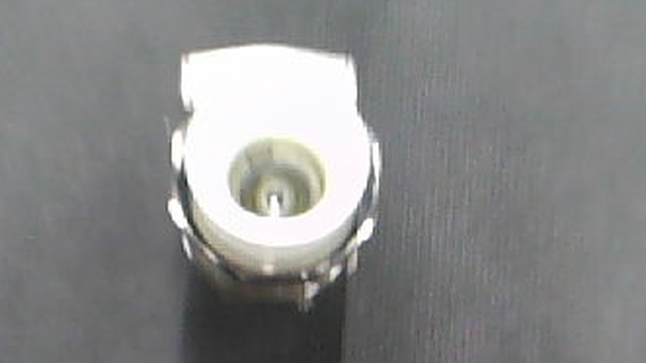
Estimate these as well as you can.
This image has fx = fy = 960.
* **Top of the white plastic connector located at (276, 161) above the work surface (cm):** 9.1
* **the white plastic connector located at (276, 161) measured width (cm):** 4.7
